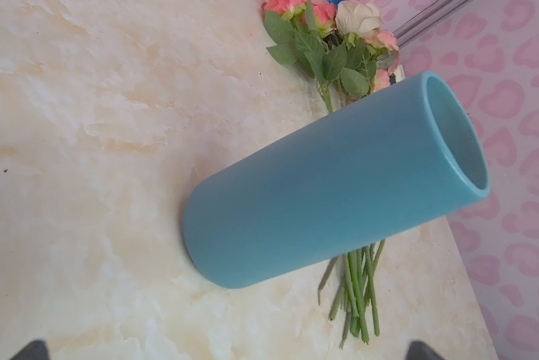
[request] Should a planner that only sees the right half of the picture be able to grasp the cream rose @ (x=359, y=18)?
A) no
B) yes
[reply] B)
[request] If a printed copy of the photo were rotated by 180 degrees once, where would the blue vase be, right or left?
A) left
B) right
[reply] A)
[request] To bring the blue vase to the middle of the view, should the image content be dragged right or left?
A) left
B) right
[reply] A)
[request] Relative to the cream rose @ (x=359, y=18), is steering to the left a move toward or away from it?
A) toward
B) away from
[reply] B)
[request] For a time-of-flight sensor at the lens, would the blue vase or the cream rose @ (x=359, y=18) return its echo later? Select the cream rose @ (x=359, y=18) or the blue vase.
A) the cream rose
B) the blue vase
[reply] A)
